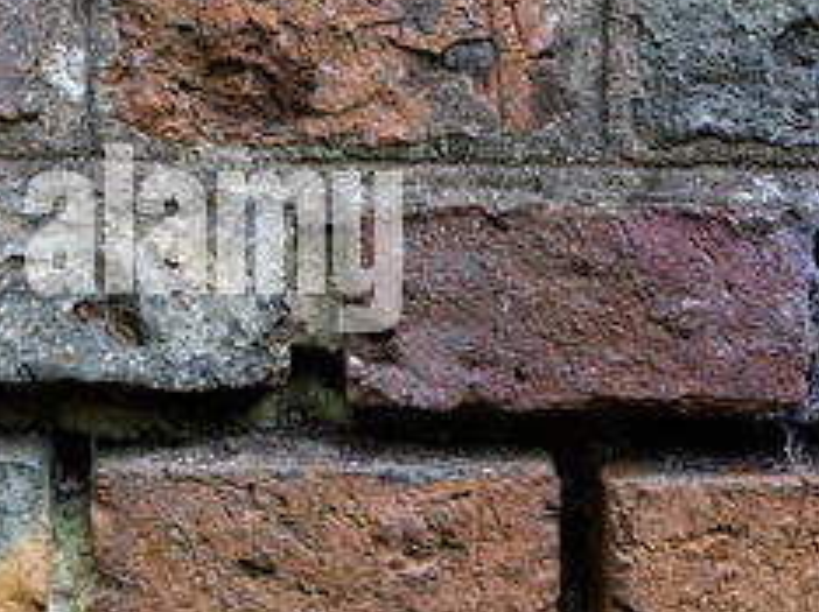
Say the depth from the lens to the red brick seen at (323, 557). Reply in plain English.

Seen from the camera, the red brick seen at (323, 557) lies at a depth of 97.5 cm.

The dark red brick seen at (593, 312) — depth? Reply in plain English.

The distance from the camera to the dark red brick seen at (593, 312) comes out to 97.1 cm.

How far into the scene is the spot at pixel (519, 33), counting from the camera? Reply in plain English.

In this image, the depth of the spot at pixel (519, 33) is roughly 97.5 cm.

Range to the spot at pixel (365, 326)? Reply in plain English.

The spot at pixel (365, 326) sits 97.8 cm from the camera.

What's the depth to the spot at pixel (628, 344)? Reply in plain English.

Measured from the camera, the spot at pixel (628, 344) is 97.1 cm away.

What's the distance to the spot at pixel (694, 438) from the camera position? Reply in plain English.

Along the camera's viewing axis, the spot at pixel (694, 438) is 100.1 cm out.

